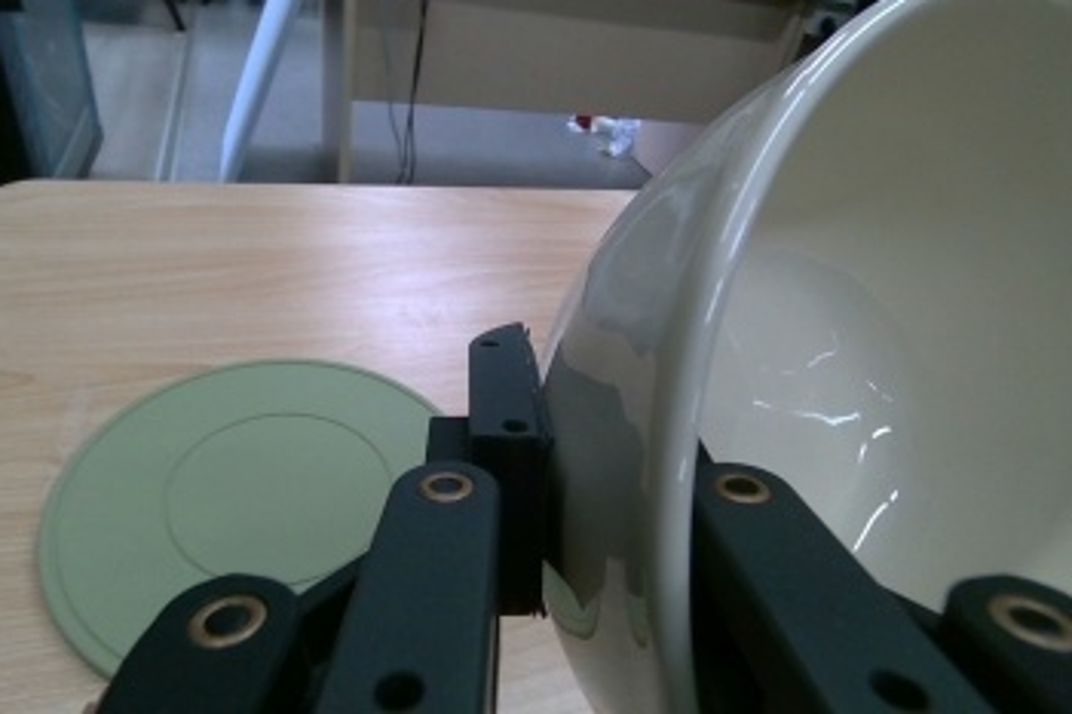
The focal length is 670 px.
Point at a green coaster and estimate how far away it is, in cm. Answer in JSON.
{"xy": [234, 476], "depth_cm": 25.6}
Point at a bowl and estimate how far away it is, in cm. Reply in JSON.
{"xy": [853, 311], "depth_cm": 15.7}
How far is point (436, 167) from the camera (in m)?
2.092
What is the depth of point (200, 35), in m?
2.798
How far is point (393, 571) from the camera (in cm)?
6.0
